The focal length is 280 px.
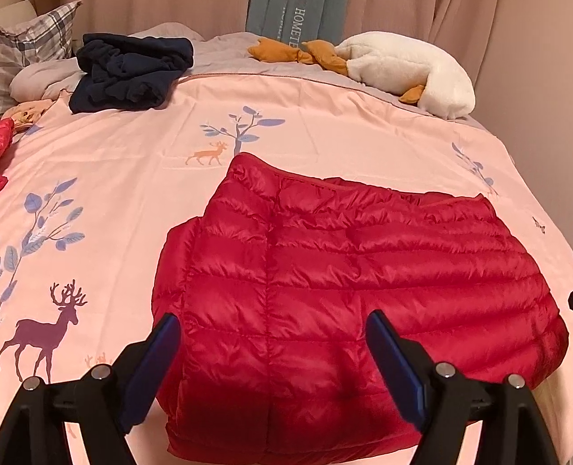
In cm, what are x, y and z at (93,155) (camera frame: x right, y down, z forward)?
(-32.2, -13.2, 36.8)

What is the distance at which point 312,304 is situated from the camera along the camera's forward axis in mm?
162

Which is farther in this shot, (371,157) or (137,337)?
(371,157)

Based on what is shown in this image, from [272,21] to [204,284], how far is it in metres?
1.34

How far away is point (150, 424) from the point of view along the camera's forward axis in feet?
0.47

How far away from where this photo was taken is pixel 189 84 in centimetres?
55.6

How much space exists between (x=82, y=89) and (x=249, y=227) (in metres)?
0.62

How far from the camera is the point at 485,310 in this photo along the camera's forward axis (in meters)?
0.17

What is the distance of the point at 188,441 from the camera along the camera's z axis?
0.359 feet

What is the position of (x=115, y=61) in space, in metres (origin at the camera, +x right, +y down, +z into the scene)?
(-0.381, -0.395, 0.449)

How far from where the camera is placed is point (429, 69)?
63.7cm

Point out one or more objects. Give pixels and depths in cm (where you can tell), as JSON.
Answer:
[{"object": "pink deer-print bed cover", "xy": [121, 184], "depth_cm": 32.9}, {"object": "plaid pillows", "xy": [22, 54]}]

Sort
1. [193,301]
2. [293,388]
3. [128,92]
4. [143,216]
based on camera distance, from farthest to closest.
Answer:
[128,92], [143,216], [193,301], [293,388]

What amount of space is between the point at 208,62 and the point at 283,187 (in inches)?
25.71

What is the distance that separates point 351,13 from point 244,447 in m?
1.49

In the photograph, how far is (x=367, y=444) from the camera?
12.0 cm

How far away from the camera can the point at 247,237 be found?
0.20 m

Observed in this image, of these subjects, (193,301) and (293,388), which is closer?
(293,388)
